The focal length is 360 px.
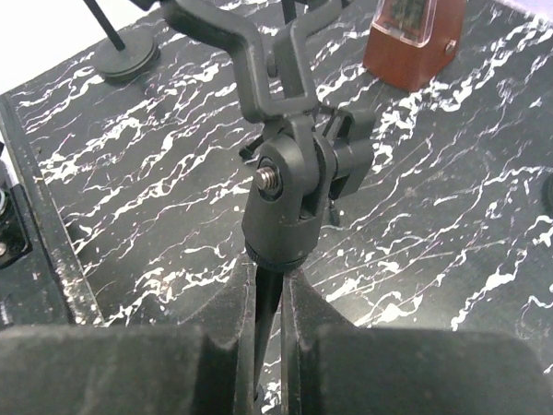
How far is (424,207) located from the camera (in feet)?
1.326

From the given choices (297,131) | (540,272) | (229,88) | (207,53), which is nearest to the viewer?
(297,131)

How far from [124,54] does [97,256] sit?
1.181 feet

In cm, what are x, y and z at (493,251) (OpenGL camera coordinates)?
(22.3, -4.5, -36.7)

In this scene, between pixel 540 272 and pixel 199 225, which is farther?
pixel 199 225

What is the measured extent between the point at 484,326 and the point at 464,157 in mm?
196

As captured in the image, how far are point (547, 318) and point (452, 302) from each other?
3.26 inches

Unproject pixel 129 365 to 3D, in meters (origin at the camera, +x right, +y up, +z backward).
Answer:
(-0.013, -0.014, -0.032)

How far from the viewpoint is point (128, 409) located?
0.029 metres

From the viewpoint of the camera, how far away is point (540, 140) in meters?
0.422

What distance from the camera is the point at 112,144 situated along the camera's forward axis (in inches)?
20.99

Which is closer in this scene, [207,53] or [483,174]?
[483,174]

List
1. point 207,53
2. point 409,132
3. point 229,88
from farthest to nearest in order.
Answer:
point 207,53 > point 229,88 > point 409,132

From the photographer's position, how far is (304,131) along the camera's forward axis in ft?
0.298

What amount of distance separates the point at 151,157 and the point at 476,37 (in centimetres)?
49.4

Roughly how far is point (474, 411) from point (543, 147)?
1.616ft

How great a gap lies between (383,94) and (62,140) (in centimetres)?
48.4

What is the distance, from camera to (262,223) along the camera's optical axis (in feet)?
0.328

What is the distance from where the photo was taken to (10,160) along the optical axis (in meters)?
0.555

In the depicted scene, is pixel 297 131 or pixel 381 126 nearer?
pixel 297 131

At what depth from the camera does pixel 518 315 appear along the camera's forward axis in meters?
0.334

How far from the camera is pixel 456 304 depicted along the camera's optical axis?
0.348 meters

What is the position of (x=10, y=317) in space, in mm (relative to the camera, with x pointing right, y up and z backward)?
(-318, -131, -422)
